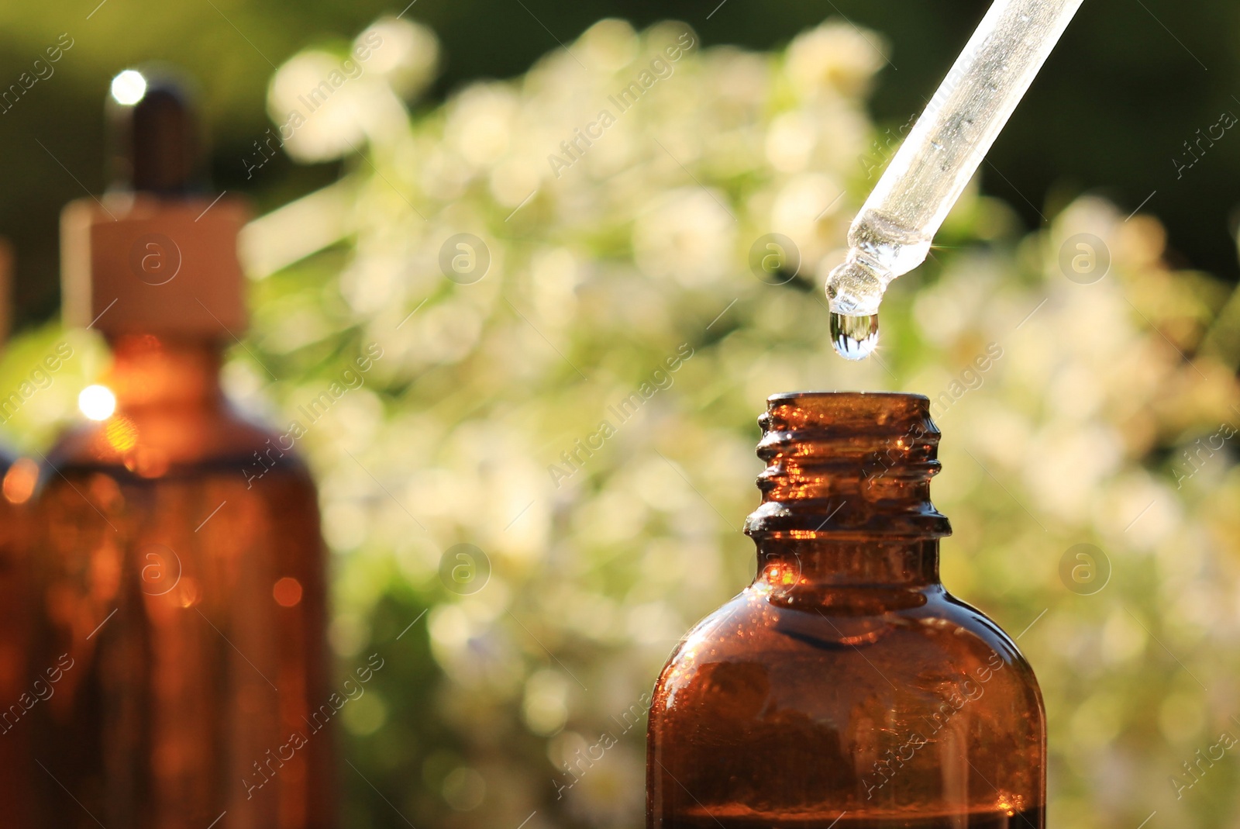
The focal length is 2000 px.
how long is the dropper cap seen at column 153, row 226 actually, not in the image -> 3.6 centimetres
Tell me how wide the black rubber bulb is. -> 1.2 centimetres
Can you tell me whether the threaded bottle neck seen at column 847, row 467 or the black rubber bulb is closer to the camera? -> the threaded bottle neck
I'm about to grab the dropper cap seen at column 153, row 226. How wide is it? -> 2.5 centimetres
